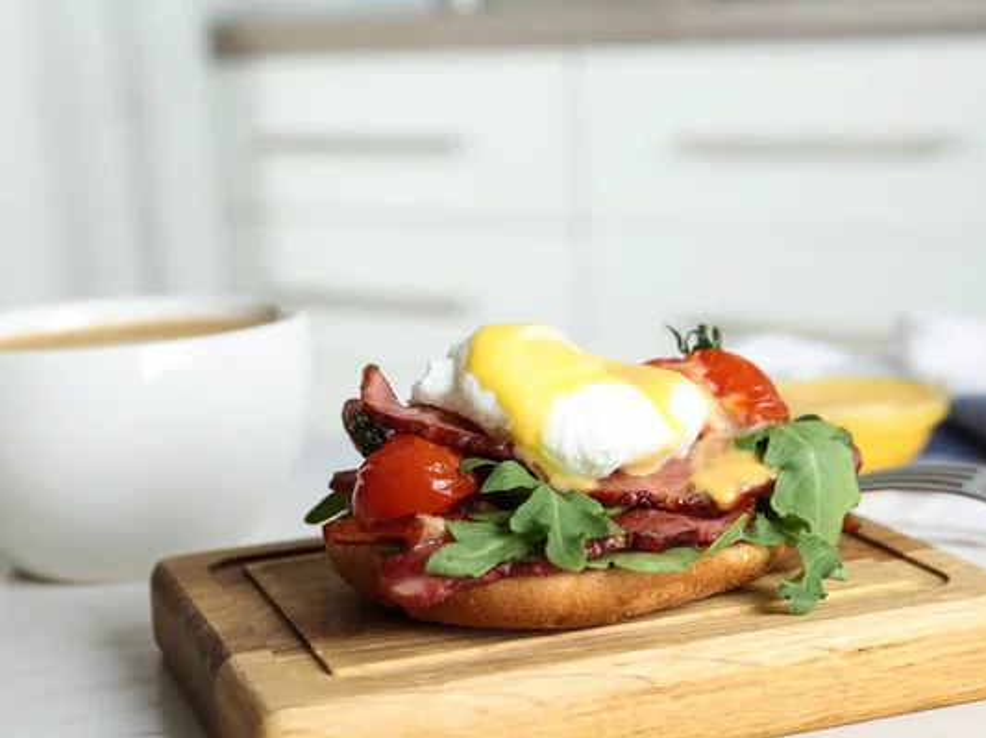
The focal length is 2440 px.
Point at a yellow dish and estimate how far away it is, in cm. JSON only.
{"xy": [874, 413], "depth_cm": 73.1}
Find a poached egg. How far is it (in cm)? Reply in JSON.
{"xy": [565, 402], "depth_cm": 53.9}
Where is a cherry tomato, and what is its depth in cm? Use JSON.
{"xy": [733, 385], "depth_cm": 57.9}
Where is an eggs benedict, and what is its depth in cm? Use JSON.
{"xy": [583, 483], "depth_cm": 54.2}
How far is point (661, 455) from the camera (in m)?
0.550
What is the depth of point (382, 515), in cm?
54.5
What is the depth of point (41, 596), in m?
0.656
